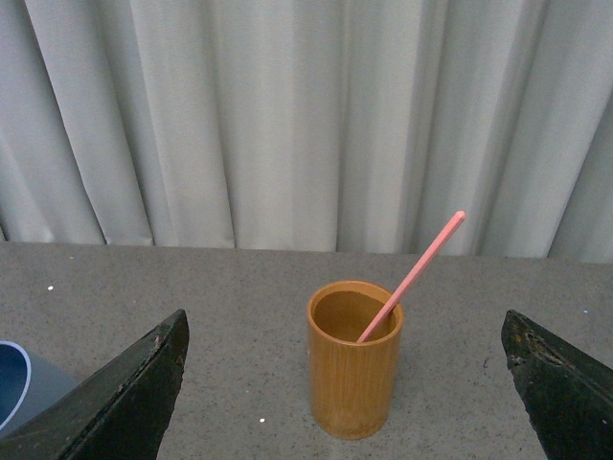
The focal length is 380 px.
The cup seen at (351, 374): left or right of the hand? Tell me briefly.
Answer: The cup seen at (351, 374)? right.
To get the cup seen at (351, 374) straight ahead of the gripper, up or down in its camera view? Answer in a sentence.
Answer: It has to go down to point at the cup seen at (351, 374).
Teleop check — nudging the hand 7 cm forward, would it still be short of the cup seen at (351, 374)? Reply YES or NO.
Answer: YES
